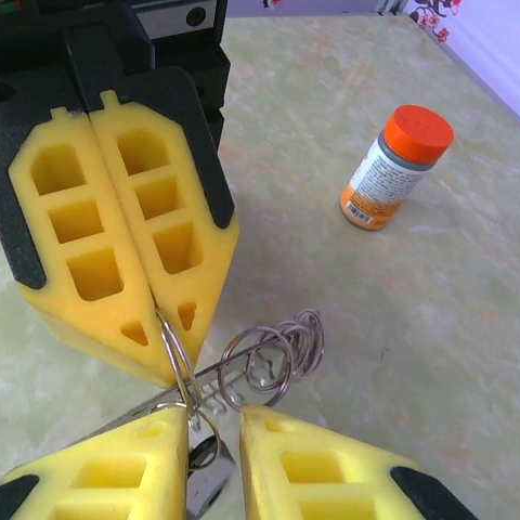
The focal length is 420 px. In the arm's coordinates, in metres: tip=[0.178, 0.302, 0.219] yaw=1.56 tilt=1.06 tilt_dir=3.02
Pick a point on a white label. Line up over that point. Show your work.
White label: pixel (380, 179)
Spot straight below the gripper: (157, 509)
Error right in the image ≈ 0.174 m
Error up in the image ≈ 0.239 m
Image right, in the arm's axes = (cos(yaw), sin(yaw)) = (cos(1.56), sin(1.56)) = (0.011, 1.000)
Image up, in the arm's axes = (-sin(yaw), cos(yaw)) = (-1.000, 0.011)
Move = error right × image right + error up × image up = 0.174 × (0.011, 1.000) + 0.239 × (-1.000, 0.011) = (-0.237, 0.177) m
Goal = tip + move = (0.178, 0.302) + (-0.237, 0.177) = (-0.059, 0.479) m
Length of the move = √((-0.237)² + 0.177²) = 0.296 m
Lined up to begin with (within 0.02 m)? 0.296 ≥ 0.02, so no
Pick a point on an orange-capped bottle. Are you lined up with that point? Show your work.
Orange-capped bottle: pixel (416, 135)
Spot straight below the gripper: (157, 509)
Error right in the image ≈ 0.180 m
Error up in the image ≈ 0.241 m
Image right, in the arm's axes = (cos(yaw), sin(yaw)) = (cos(1.56), sin(1.56)) = (0.011, 1.000)
Image up, in the arm's axes = (-sin(yaw), cos(yaw)) = (-1.000, 0.011)
Move = error right × image right + error up × image up = 0.180 × (0.011, 1.000) + 0.241 × (-1.000, 0.011) = (-0.239, 0.183) m
Goal = tip + move = (0.178, 0.302) + (-0.239, 0.183) = (-0.061, 0.485) m
Length of the move = √((-0.239)² + 0.183²) = 0.301 m
Lined up (within 0.02 m)? 0.301 ≥ 0.02, so no
